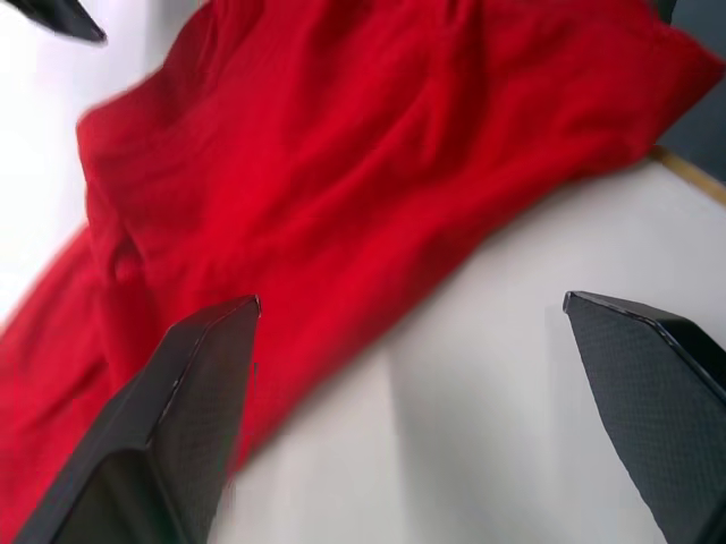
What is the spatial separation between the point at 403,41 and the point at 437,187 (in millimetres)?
63

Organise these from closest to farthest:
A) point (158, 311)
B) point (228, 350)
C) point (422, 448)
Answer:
point (228, 350), point (422, 448), point (158, 311)

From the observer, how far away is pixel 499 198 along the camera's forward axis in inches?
4.65

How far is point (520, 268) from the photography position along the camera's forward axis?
0.12 m

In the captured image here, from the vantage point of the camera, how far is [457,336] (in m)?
0.12

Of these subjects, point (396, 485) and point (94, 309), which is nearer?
point (396, 485)

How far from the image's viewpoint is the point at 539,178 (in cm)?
11.7

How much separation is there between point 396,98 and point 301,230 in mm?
56

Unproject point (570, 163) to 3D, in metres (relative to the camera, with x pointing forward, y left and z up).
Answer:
(0.115, -0.054, 0.028)

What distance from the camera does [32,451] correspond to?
0.552 feet

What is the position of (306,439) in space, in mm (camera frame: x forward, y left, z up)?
(134, 17, -51)

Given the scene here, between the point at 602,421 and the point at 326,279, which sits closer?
the point at 602,421

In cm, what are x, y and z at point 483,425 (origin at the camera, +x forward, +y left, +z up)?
(11.0, -3.0, -3.8)

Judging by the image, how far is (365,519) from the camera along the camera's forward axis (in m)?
0.12

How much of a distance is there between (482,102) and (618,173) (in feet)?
0.14

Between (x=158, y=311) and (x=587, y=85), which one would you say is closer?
(x=587, y=85)

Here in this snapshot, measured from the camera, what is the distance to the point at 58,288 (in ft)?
0.63

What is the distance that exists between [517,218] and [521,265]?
1.4cm

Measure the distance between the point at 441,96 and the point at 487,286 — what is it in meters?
0.06

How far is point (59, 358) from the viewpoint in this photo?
178mm

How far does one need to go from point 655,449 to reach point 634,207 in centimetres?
6.2

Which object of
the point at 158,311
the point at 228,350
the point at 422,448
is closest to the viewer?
the point at 228,350

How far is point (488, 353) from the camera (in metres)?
0.12
